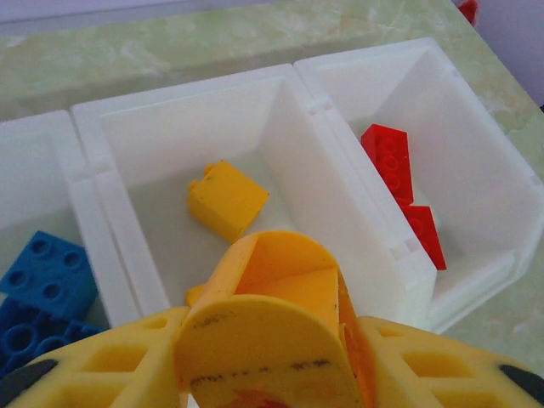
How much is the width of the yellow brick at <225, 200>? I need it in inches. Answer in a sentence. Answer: From the image, the width of the yellow brick at <225, 200> is estimated at 1.6 in.
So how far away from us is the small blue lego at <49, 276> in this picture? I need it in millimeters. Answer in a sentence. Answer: The camera sees the small blue lego at <49, 276> at a depth of 157 mm.
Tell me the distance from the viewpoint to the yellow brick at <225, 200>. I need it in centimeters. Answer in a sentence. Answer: Seen from the camera, the yellow brick at <225, 200> lies at a depth of 20.1 cm.
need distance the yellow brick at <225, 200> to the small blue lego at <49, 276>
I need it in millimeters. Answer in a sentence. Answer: In the real scene, the yellow brick at <225, 200> and the small blue lego at <49, 276> are separated by 97 mm, point to point.
